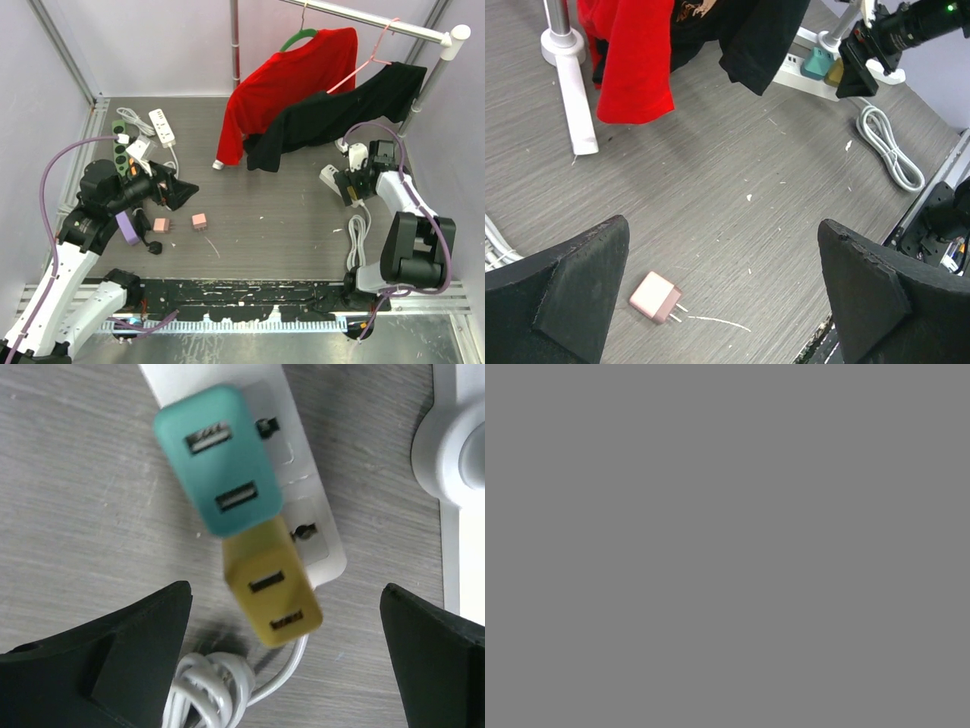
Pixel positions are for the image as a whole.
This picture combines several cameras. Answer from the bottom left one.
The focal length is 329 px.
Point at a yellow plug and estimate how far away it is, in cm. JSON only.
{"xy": [273, 595], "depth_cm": 11.3}
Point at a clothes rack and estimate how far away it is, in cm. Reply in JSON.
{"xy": [476, 447], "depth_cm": 14.7}
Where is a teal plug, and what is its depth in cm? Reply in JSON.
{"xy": [217, 459], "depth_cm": 8.9}
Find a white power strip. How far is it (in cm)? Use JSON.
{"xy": [308, 515], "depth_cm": 15.1}
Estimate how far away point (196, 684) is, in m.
0.17
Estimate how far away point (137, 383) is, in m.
0.14
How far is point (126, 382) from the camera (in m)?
0.14
